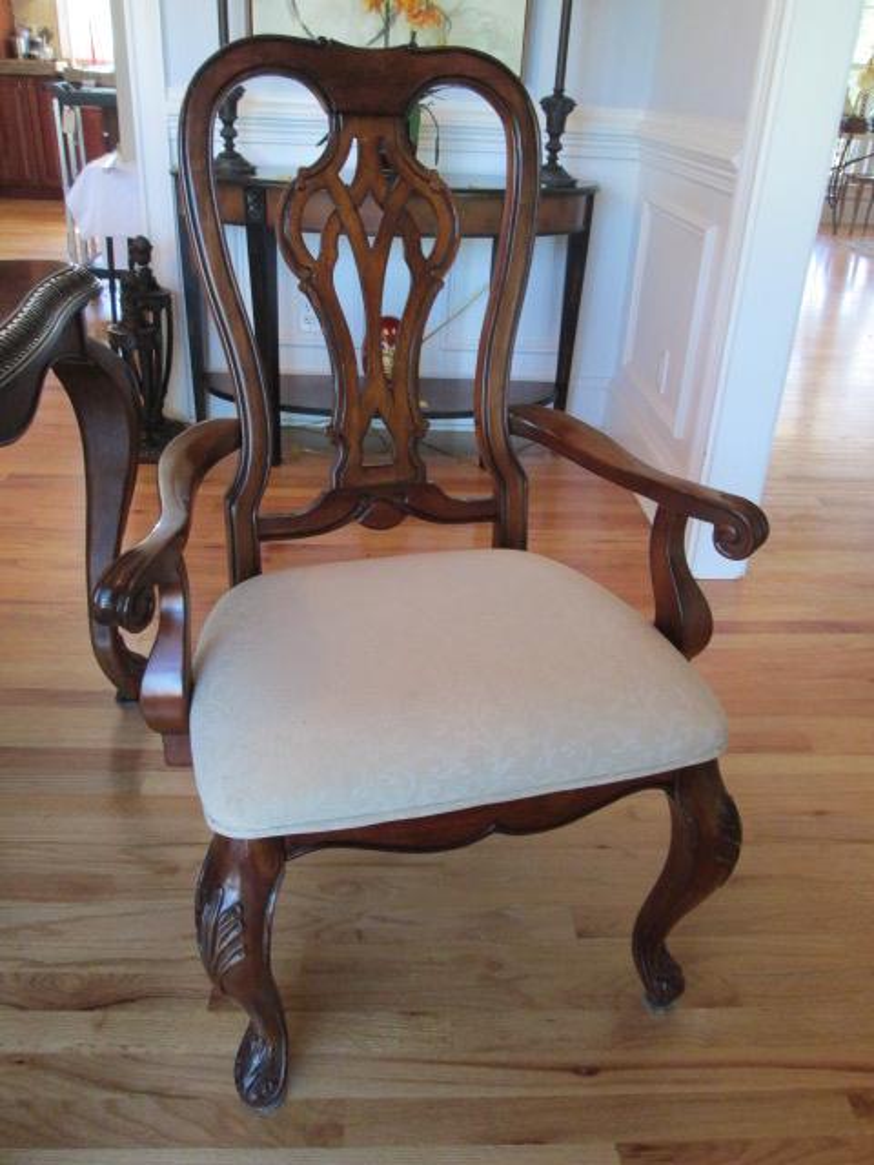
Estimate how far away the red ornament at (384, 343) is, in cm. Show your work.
Edges: (393, 315), (384, 377)
Real span ≈ 16.7 cm
Span in pixels = √((393 − 384)² + (377 − 315)²) = 63 px
Focal length ≈ 940 px
Depth = focal length × real span / span in pixels = 940 × 16.7 / 63 = 249.2 cm
